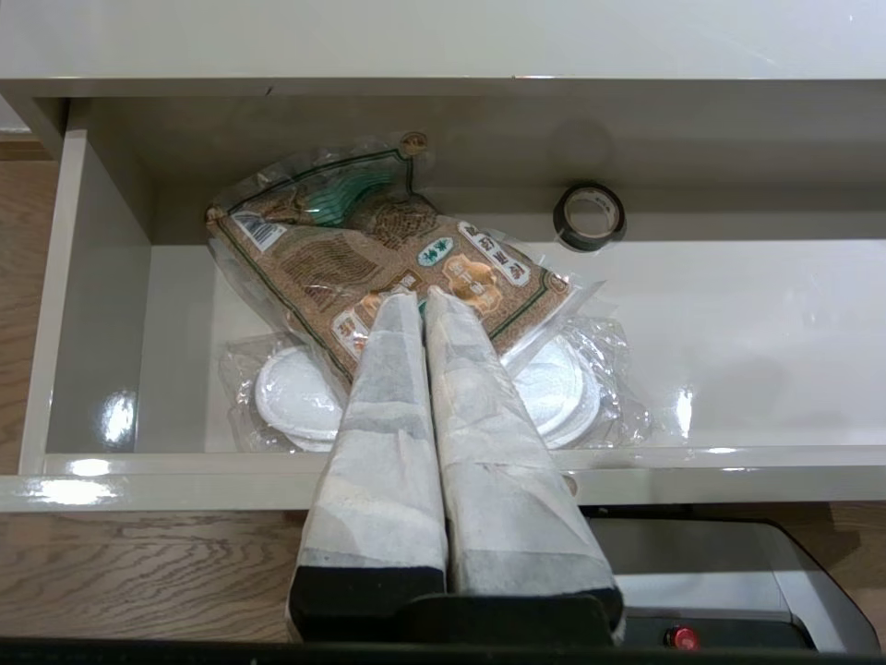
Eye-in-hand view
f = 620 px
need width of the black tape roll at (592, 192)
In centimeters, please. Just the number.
6.7
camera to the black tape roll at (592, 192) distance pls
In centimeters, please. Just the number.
60.5
